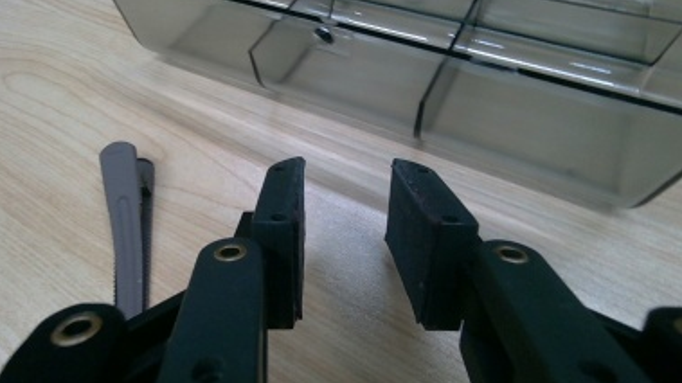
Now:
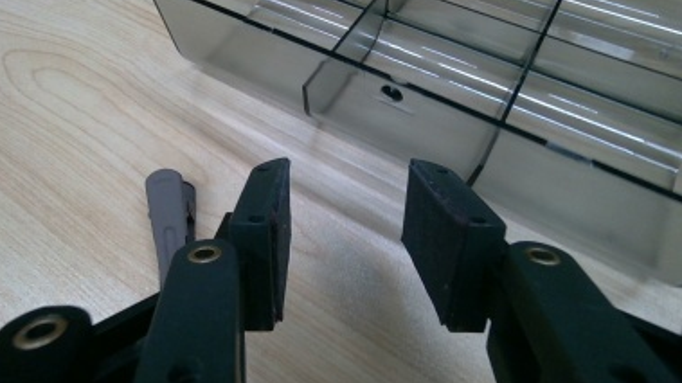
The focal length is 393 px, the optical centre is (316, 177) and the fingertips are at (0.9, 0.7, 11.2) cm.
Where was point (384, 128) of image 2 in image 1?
[338, 93]
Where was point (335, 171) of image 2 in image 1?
[292, 138]
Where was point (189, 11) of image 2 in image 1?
out of view
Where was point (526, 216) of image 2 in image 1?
[480, 160]
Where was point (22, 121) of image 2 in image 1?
out of view
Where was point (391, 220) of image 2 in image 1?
[345, 176]
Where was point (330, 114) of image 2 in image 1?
[286, 84]
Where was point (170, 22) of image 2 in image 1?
[125, 10]
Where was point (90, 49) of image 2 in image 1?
[59, 52]
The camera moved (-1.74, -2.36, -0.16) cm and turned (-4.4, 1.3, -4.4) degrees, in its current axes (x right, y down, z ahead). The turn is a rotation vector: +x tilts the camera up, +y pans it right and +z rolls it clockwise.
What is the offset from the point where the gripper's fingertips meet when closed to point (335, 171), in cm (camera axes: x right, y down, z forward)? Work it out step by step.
In image 1: (292, 138)
Lens distortion: small
With the camera's turn undone = (292, 138) rotated by (4.4, -1.3, 4.4) degrees = (287, 105)
Disparity in y = 105 - 171 = -66 px
Pixels from centre = 105 - 177 = -72 px
Depth = (focal length * move down - pixels from centre * move ahead) / disparity = (393 * (-2.36) - (-72) * (-0.16)) / (-66) = (-927.48 - 11.52) / (-66) = -939 / (-66) = 14.2 cm
Right of the camera = (x - centre x) * depth / focal length = (335 - 316) * 14.2 / 393 = 0.7 cm
Down from the camera = (y - centre y) * depth / focal length = (171 - 177) * 14.2 / 393 = -0.2 cm
From the fingertips = (right, down, depth) - fingertips = (0.7, -0.2, 14.2) - (0.9, 0.7, 11.2) = (-0.2, -0.9, 3.0) cm
Between the fingers? no
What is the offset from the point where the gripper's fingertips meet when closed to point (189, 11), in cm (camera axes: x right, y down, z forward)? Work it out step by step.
In image 1: out of view, so can't triangulate
Depth ~ 12.6 cm
Right of the camera = (x - centre x) * depth / focal length = (189 - 316) * 12.6 / 393 = -4.1 cm
Down from the camera = (y - centre y) * depth / focal length = (11 - 177) * 12.6 / 393 = -5.3 cm
From the fingertips = (right, down, depth) - fingertips = (-4.1, -5.3, 12.6) - (0.9, 0.7, 11.2) = (-5.0, -6.0, 1.4) cm
Between the fingers? no
